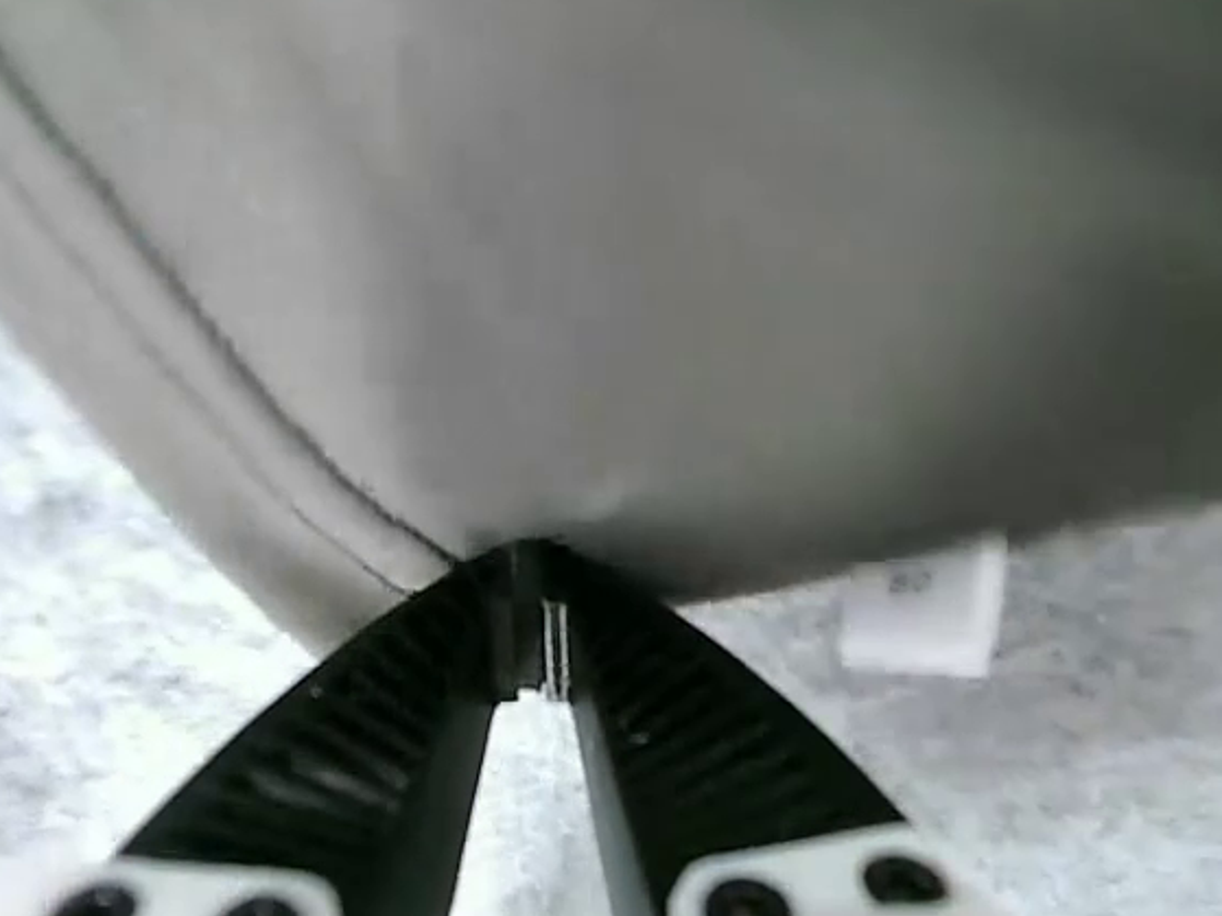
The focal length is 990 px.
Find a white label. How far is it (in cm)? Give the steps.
Pixel: (923, 608)
Edges: (835, 628), (1002, 606)
Size in the image = sqrt((1002 - 835)**2 + (628 - 606)**2) = 168 px
Real size ~ 2.3 cm
Distance = focal length * real size / size in the image = 990 * 2.3 / 168 = 13.6 cm
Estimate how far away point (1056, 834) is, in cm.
16.6
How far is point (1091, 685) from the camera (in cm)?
14.4
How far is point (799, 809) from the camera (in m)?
0.111
